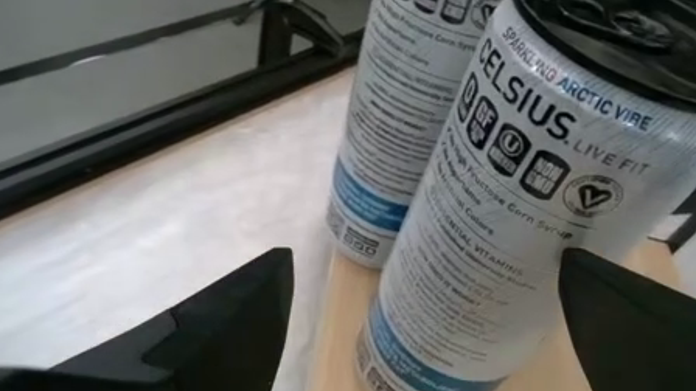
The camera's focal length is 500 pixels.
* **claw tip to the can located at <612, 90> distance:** 5 cm
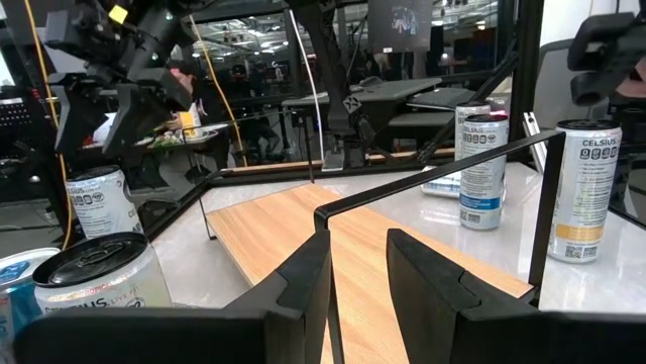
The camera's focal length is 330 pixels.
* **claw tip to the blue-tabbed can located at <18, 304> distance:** 23 cm
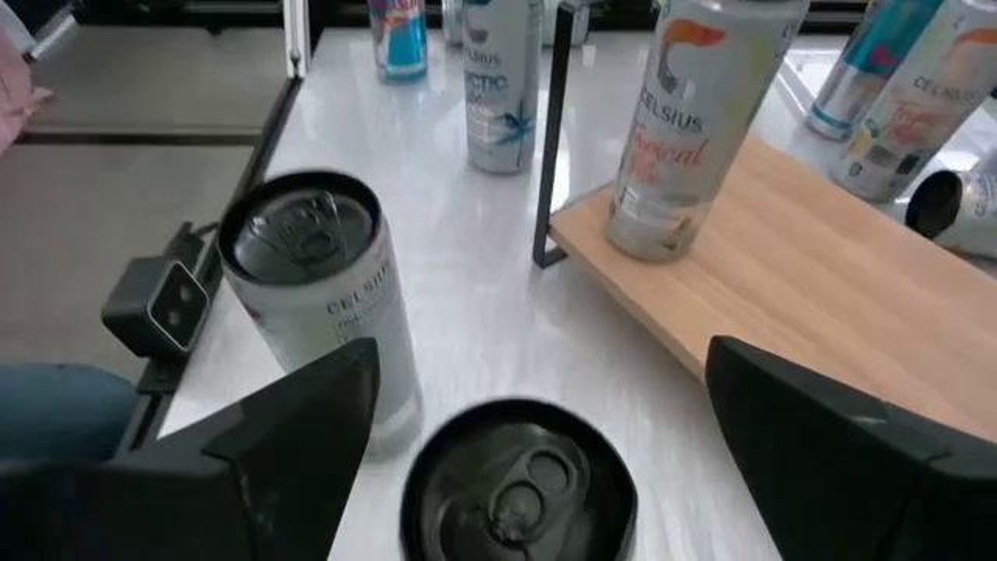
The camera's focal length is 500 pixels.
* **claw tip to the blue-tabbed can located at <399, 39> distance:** 45 cm
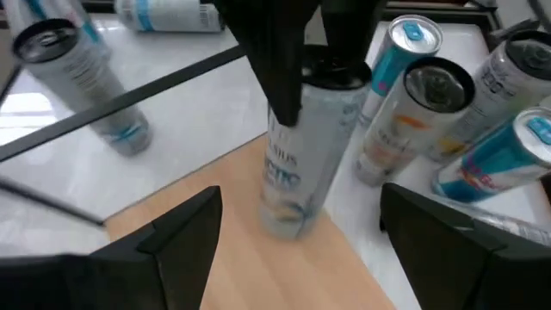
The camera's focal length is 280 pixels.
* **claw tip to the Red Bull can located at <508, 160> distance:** 22 cm
